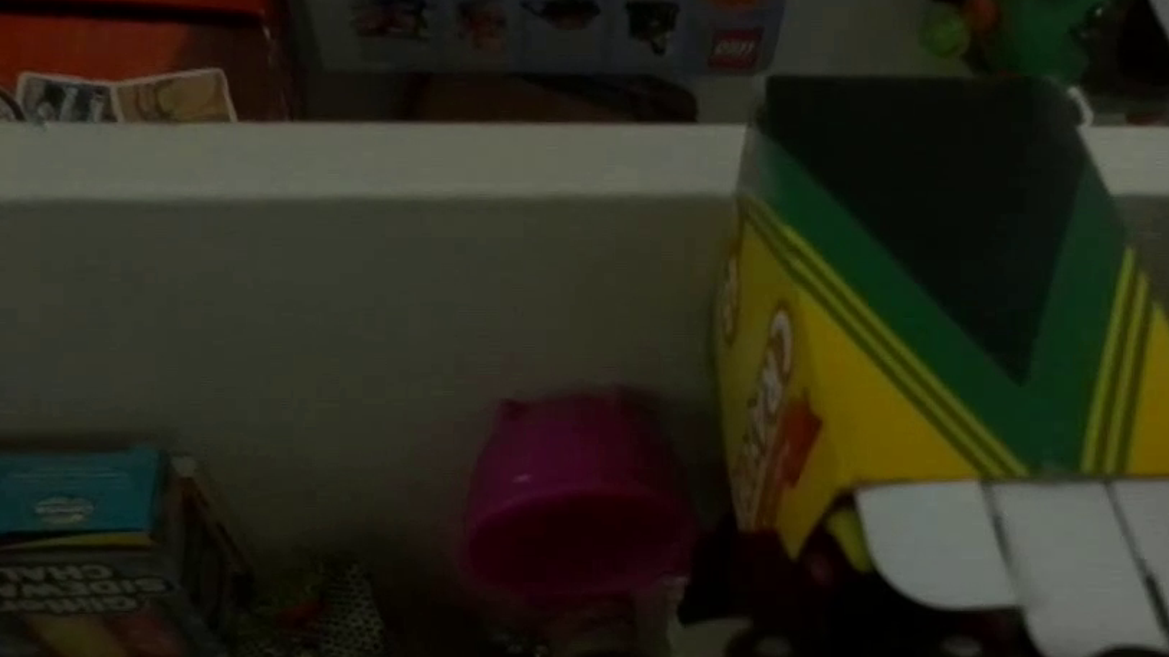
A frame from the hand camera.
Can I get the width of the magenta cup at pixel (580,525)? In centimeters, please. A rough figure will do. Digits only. 5
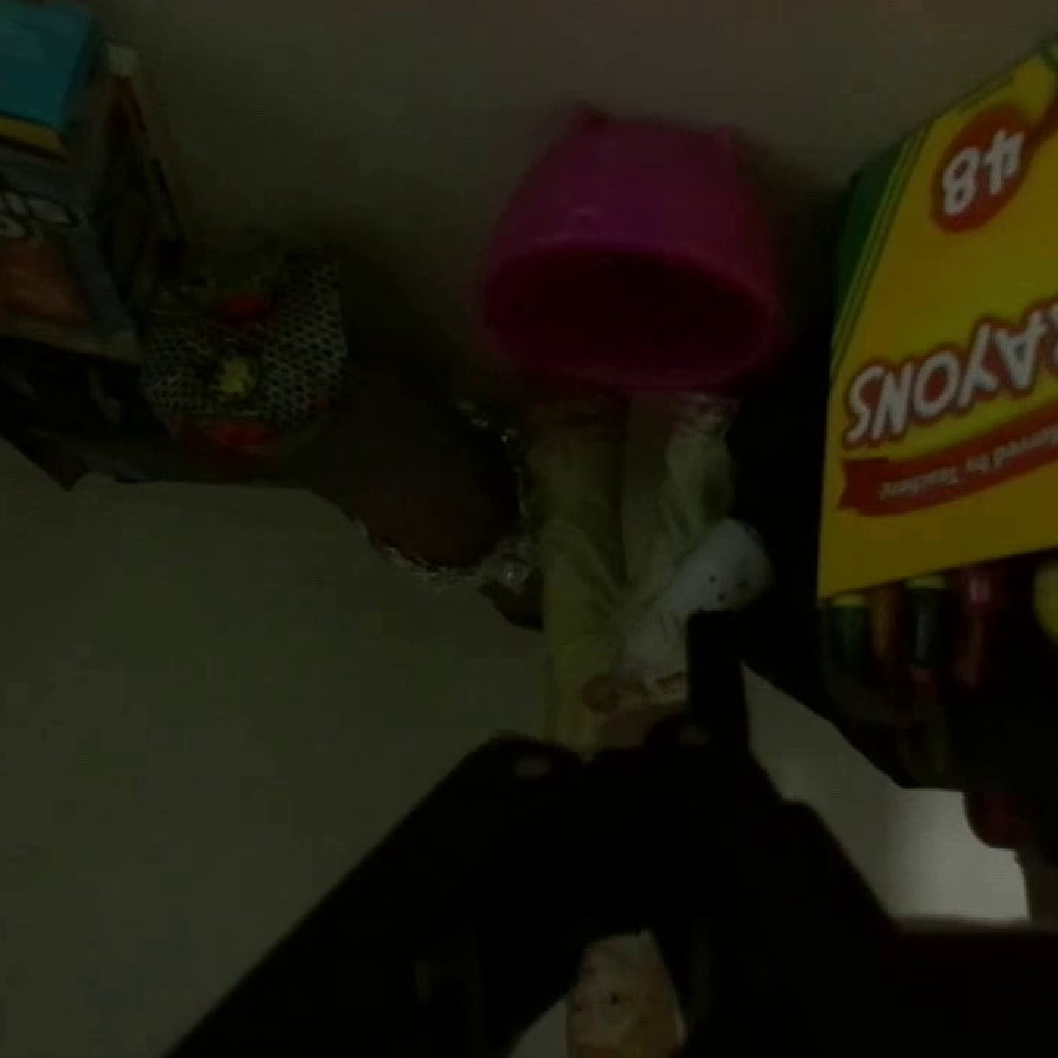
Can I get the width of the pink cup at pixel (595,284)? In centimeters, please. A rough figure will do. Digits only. 5
